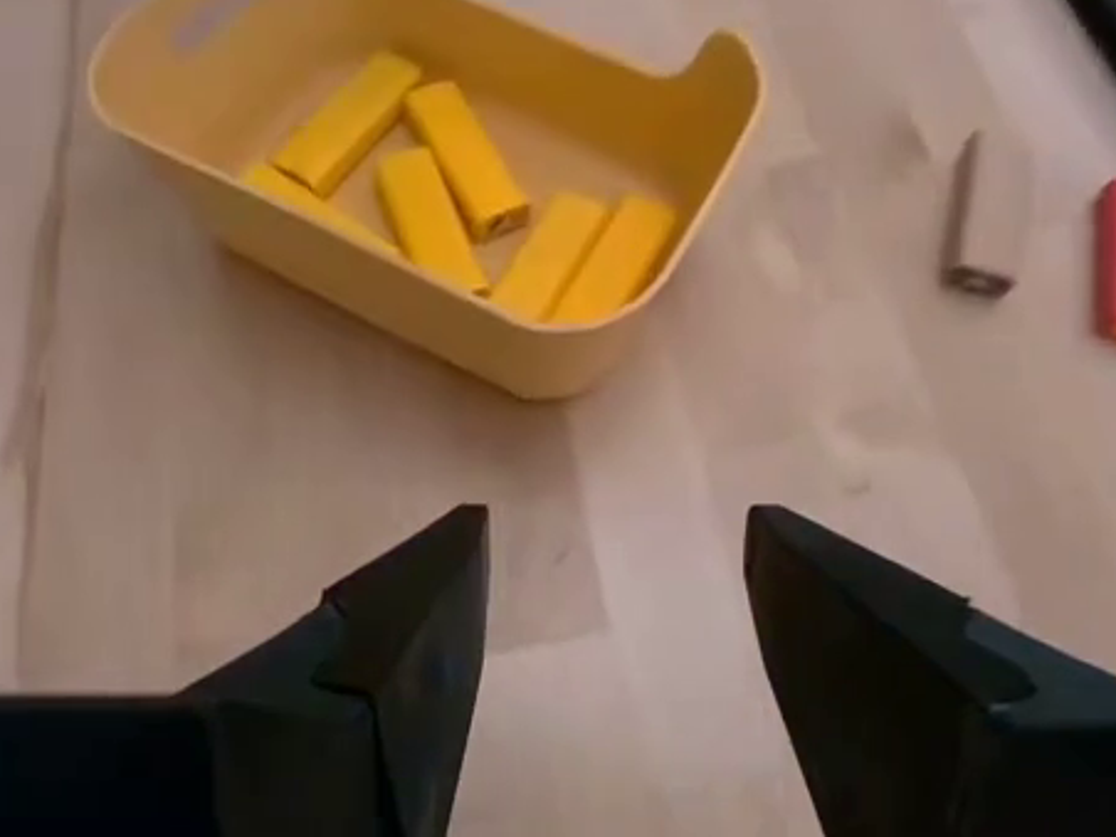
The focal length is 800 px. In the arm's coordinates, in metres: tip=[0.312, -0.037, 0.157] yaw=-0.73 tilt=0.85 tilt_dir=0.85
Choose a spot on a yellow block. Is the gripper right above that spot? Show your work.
Yellow block: at (351, 122)
Going straight down, the gripper lands at: (586, 693)
Gap right in the picture ≈ -0.092 m
Gap up in the picture ≈ 0.213 m
Picture right, in the arm's axes = (cos(yaw), sin(yaw)) = (cos(-0.73), sin(-0.73)) = (0.745, -0.667)
Picture up, in the arm's axes = (-sin(yaw), cos(yaw)) = (0.667, 0.745)
Move = gap right · picture right + gap up · picture up = -0.092 · (0.745, -0.667) + 0.213 · (0.667, 0.745) = (0.074, 0.220) m
Goal = tip + move = (0.312, -0.037) + (0.074, 0.220) = (0.386, 0.183) m
Length of the move = √(0.074² + 0.220²) = 0.232 m
Lined up (within 0.02 m)? 0.232 ≥ 0.02, so no
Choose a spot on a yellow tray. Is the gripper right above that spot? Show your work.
Yellow tray: at (225, 58)
Going straight down, the gripper lands at: (586, 693)
Gap right in the picture ≈ -0.135 m
Gap up in the picture ≈ 0.220 m
Picture right, in the arm's axes = (cos(yaw), sin(yaw)) = (cos(-0.73), sin(-0.73)) = (0.745, -0.667)
Picture up, in the arm's axes = (-sin(yaw), cos(yaw)) = (0.667, 0.745)
Move = gap right · picture right + gap up · picture up = -0.135 · (0.745, -0.667) + 0.220 · (0.667, 0.745) = (0.046, 0.254) m
Goal = tip + move = (0.312, -0.037) + (0.046, 0.254) = (0.358, 0.217) m
Length of the move = √(0.046² + 0.254²) = 0.258 m
Lined up (within 0.02 m)? 0.258 ≥ 0.02, so no
